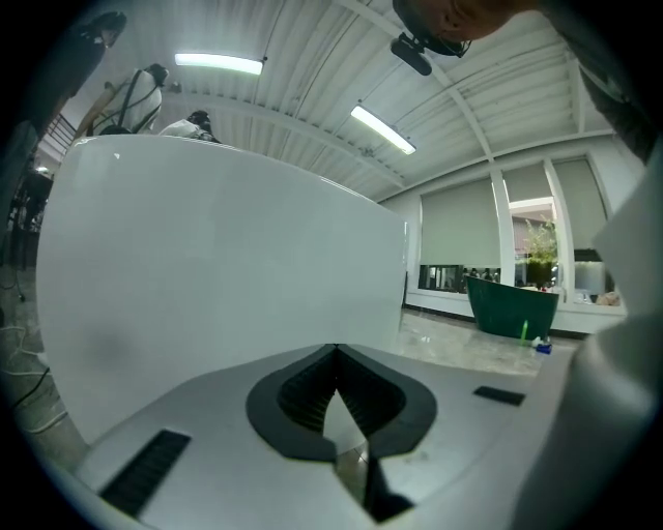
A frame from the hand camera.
Question: is the spot at (377, 126) further away than 4 m from cam
True or false?
Answer: False.

Question: Taking 5.2 m as the threshold, is the spot at (319, 126) beyond it from the camera? True or false?
Answer: False.

Question: Does the spot at (269, 218) lie beyond 0.1 m of the camera? True or false?
Answer: True.

